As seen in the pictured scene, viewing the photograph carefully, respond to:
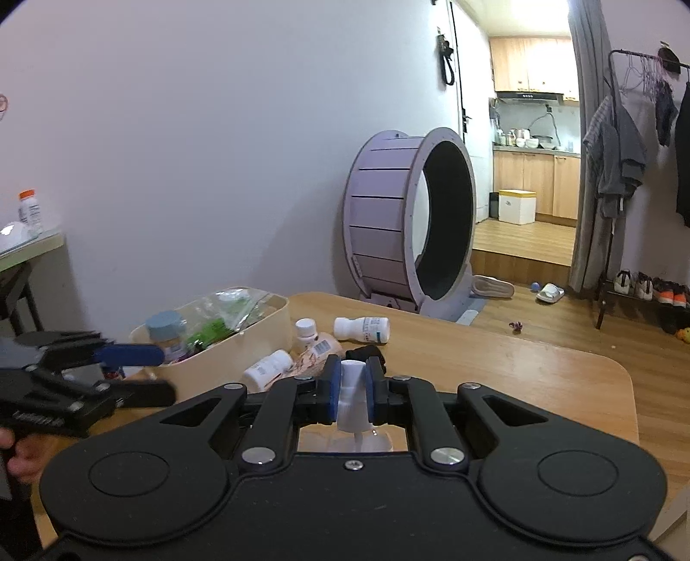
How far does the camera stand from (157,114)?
27.05 inches

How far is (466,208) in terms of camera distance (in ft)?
5.334

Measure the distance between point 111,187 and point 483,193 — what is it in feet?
9.900

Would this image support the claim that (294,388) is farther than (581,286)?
No

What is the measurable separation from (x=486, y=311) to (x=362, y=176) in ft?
3.112

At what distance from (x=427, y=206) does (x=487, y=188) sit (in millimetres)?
1576

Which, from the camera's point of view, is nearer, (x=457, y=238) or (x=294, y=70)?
(x=294, y=70)

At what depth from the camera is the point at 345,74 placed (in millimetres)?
1204

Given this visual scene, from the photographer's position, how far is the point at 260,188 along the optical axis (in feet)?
3.407

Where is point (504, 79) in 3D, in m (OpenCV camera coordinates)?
(1.700, -2.342, 2.780)

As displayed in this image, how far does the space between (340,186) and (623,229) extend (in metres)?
1.546

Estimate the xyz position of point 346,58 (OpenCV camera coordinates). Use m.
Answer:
(-0.032, -1.026, 1.183)

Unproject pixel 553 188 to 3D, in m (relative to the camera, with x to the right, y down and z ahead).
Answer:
(2.056, -1.011, 2.748)

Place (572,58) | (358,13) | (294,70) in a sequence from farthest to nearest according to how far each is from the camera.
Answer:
(572,58) > (358,13) > (294,70)

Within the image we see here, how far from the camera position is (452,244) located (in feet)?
5.582

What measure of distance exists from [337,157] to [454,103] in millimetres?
1458

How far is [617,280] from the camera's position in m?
1.264

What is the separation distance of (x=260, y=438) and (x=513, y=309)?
1.733 meters

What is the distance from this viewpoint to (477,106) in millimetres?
2510

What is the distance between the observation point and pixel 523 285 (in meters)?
1.868

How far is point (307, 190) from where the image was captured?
3.949 ft

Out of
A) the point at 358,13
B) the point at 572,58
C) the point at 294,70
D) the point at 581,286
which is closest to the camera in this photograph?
the point at 294,70

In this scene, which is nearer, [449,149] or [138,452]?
[138,452]
